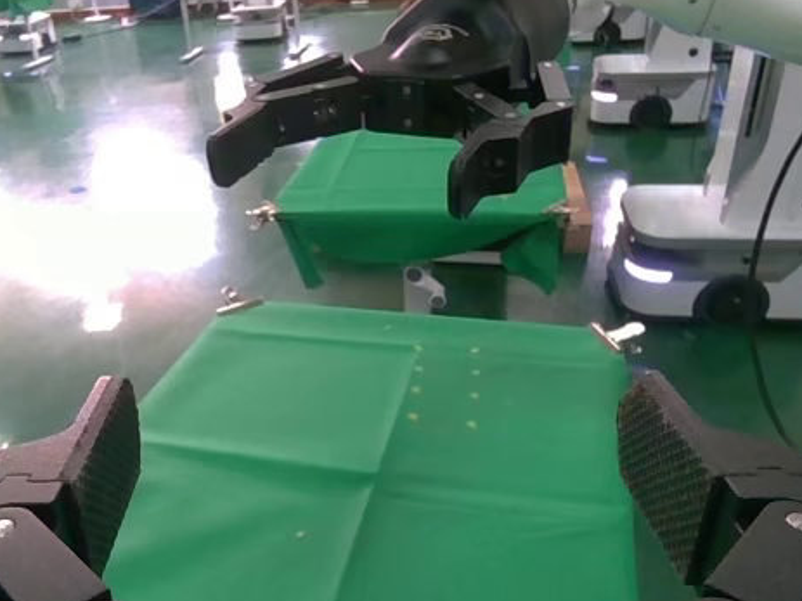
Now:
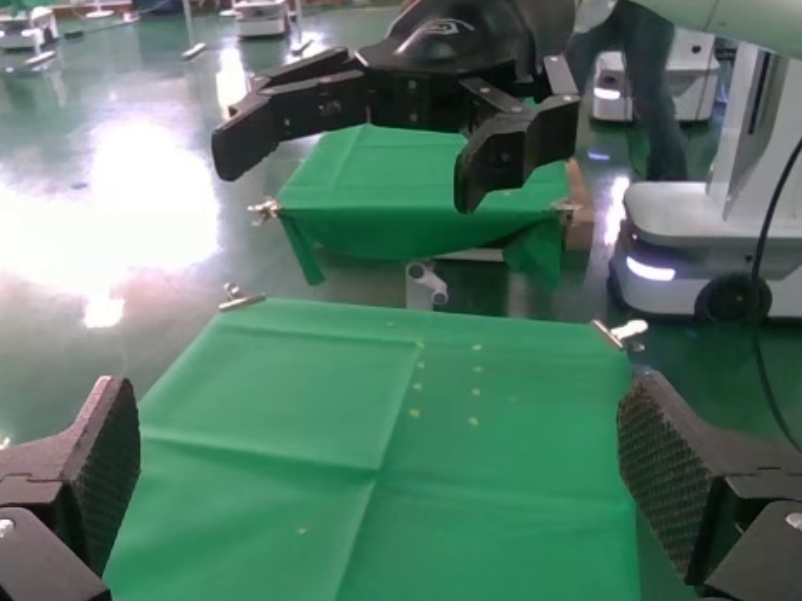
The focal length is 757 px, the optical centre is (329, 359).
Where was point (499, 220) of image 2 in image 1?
[497, 223]
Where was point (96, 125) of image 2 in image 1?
[94, 129]
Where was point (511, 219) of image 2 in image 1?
[509, 221]
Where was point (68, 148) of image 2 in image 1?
[66, 152]
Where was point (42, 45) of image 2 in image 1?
[40, 50]
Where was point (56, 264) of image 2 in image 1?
[54, 268]
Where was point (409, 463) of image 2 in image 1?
[407, 466]
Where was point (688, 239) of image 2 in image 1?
[686, 242]
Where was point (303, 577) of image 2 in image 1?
[302, 581]
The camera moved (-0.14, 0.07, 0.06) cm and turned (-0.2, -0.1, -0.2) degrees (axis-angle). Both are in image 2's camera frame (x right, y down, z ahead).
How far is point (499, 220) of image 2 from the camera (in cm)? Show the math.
Match in image 1: (497, 223)
Lens distortion: small
Corrected for the turn = (497, 223) rotated by (0.2, 0.1, 0.2) degrees = (499, 221)
Disparity in y = 221 - 220 = 1 px, too small to triangulate
Depth by eye ~ 152.5 cm
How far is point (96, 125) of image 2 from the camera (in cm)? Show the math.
Match in image 1: (94, 129)
Lens distortion: small
Corrected for the turn = (94, 129) rotated by (0.2, 0.1, 0.2) degrees = (96, 125)
Disparity in x = 96 - 96 = 0 px, too small to triangulate
Depth by eye ~ 452.3 cm
